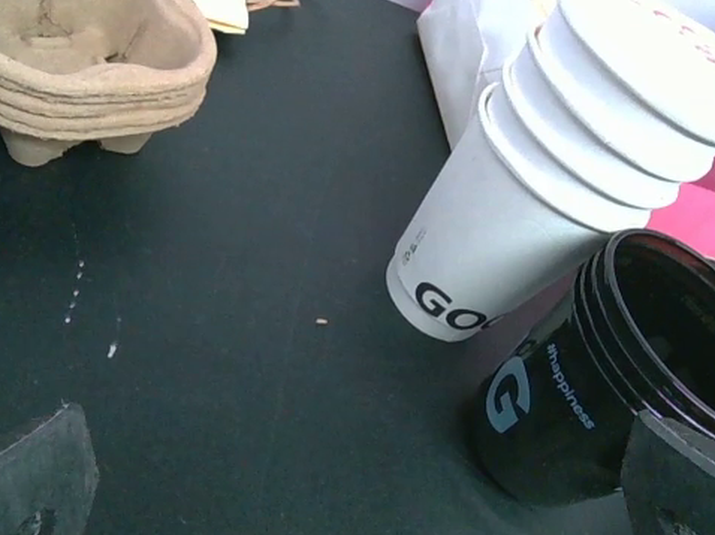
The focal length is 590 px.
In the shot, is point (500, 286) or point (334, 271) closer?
point (500, 286)

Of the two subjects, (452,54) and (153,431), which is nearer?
(153,431)

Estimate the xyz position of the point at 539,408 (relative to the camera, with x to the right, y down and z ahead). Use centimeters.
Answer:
(7.0, 5.4, 22.7)

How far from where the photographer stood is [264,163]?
0.328 metres

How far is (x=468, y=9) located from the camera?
439mm

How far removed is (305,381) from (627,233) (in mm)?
144

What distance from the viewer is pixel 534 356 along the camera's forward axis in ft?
0.768

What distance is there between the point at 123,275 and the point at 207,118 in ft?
0.400

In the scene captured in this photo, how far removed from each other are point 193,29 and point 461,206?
0.143 metres

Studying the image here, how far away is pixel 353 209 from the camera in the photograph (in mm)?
338

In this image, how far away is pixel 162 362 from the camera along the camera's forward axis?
0.231m

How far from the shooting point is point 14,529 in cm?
7.7

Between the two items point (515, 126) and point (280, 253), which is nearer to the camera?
point (515, 126)

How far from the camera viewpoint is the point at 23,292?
22.3 centimetres

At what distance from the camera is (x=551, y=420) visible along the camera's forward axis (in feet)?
0.732

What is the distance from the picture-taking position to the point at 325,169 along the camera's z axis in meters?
0.349

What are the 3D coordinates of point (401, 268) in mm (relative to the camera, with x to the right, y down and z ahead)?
(22, 0, 298)

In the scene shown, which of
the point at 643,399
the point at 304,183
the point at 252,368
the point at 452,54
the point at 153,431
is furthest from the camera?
the point at 452,54

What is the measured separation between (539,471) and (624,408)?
0.058 meters

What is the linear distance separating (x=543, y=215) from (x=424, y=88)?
271 mm

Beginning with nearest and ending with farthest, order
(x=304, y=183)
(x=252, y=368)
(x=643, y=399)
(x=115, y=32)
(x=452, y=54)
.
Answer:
(x=643, y=399) < (x=252, y=368) < (x=115, y=32) < (x=304, y=183) < (x=452, y=54)

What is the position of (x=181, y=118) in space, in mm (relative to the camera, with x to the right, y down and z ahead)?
(-78, -66, 257)

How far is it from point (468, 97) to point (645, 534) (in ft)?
1.187
